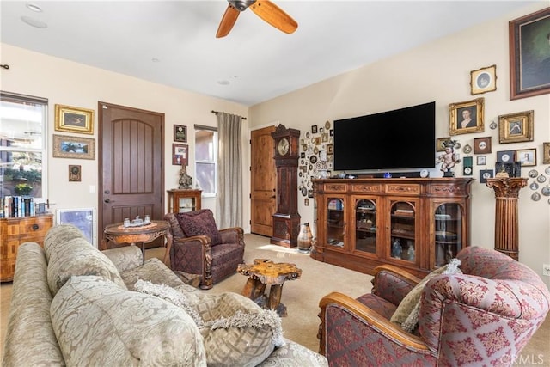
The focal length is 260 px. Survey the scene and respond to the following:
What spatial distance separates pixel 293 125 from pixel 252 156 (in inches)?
51.0

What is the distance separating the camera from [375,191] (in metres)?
3.26

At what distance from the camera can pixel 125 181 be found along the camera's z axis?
166 inches

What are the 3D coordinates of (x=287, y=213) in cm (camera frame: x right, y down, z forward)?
(23, 55, 471)

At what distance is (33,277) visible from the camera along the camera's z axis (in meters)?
1.12

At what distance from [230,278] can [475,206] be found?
296 centimetres

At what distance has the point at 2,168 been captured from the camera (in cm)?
328

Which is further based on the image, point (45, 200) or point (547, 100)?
point (45, 200)

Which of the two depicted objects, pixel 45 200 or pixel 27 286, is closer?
pixel 27 286

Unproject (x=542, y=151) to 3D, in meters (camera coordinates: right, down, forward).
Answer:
(2.59, -0.31, 2.49)

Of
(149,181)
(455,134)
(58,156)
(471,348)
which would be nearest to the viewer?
(471,348)

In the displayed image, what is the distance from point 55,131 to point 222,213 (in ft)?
9.71

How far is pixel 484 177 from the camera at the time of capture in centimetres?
282

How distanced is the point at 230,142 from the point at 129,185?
83.1 inches

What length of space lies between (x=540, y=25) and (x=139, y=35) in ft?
13.9

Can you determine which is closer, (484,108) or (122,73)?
(484,108)

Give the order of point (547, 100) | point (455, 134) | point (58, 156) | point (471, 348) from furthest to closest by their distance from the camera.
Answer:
1. point (58, 156)
2. point (455, 134)
3. point (547, 100)
4. point (471, 348)

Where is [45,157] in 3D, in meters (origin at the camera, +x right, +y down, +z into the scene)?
(-3.18, -0.36, 3.55)

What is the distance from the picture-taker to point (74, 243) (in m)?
1.30

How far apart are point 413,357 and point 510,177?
2.38 meters

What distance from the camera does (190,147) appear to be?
4.98 m

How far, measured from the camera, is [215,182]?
5406 millimetres

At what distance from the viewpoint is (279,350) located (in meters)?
0.85
